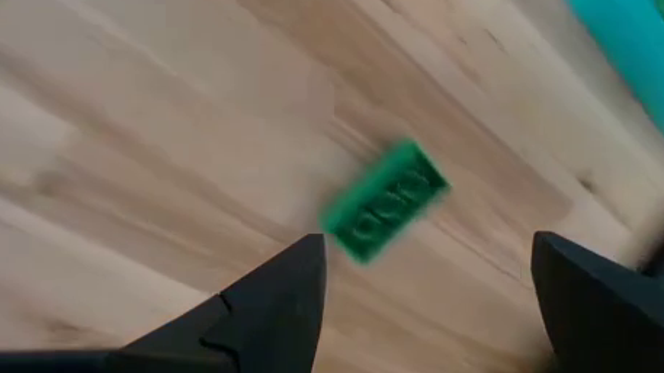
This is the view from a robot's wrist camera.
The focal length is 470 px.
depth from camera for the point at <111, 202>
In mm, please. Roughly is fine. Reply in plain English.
It's 235 millimeters away.

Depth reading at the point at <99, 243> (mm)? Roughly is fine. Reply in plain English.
Roughly 240 millimeters.

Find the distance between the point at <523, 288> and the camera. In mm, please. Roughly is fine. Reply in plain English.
Its depth is about 311 millimeters.

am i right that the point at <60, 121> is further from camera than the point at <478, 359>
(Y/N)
N.

